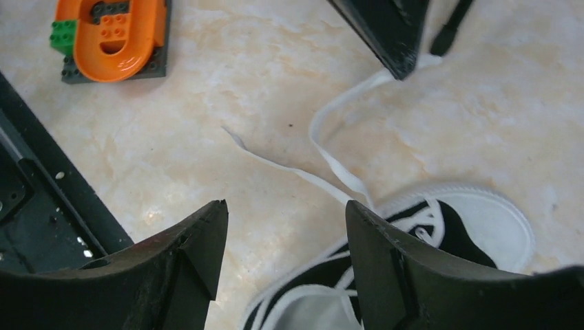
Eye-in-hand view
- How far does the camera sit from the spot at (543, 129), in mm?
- approximately 265 mm
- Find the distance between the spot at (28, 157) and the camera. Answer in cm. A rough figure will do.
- approximately 35 cm
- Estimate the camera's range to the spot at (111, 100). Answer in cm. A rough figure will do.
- approximately 34 cm
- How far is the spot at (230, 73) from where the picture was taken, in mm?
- approximately 323 mm
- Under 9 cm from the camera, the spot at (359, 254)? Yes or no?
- no
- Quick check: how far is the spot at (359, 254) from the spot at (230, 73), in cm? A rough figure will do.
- approximately 26 cm
